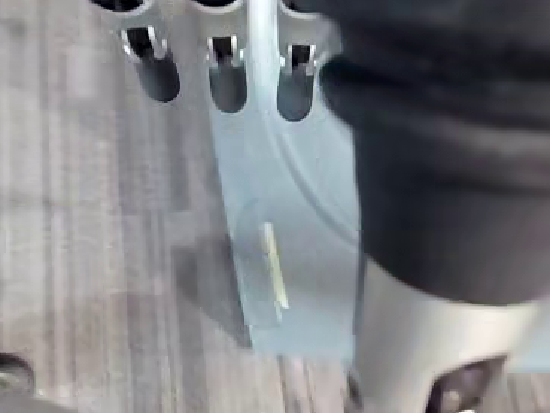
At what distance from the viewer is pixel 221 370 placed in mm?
607

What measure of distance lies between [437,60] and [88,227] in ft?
1.92

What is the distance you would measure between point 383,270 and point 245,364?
0.60 metres

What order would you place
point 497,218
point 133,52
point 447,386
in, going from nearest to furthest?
point 497,218 → point 447,386 → point 133,52

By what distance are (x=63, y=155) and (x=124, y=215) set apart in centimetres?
10.7

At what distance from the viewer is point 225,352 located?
0.61 metres

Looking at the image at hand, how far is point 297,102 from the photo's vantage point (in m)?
0.17

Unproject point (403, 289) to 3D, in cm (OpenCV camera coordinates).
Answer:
(1.8, 1.1, 6.2)

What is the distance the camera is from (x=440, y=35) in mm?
49

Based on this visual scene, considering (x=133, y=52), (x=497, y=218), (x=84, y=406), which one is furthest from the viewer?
(x=84, y=406)

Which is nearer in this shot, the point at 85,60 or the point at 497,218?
the point at 497,218

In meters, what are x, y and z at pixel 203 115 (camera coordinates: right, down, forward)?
(-0.106, -0.136, 0.663)

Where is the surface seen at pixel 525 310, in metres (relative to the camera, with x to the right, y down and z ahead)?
(0.037, 0.015, 0.067)

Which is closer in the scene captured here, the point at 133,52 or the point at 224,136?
the point at 133,52

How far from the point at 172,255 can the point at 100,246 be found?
91 mm

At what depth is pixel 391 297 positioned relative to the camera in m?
0.06

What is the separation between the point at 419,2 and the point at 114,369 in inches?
23.31

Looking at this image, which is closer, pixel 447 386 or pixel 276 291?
pixel 447 386

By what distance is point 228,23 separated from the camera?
0.14 m

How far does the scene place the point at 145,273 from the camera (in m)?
0.59

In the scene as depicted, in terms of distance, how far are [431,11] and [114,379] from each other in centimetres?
59.5

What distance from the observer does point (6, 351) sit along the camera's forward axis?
516mm

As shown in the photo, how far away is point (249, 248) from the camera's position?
631 millimetres
